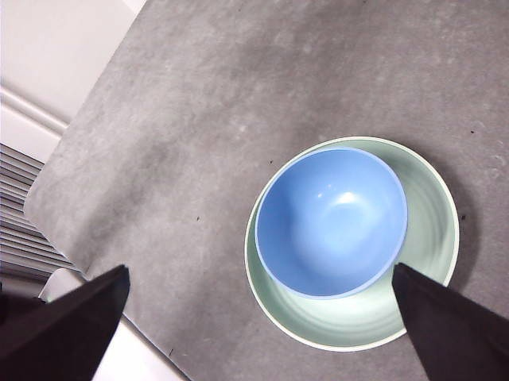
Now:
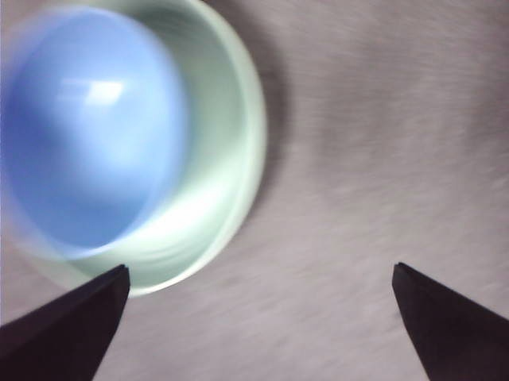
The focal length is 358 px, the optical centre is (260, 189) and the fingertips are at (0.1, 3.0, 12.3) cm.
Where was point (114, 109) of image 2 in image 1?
[345, 212]
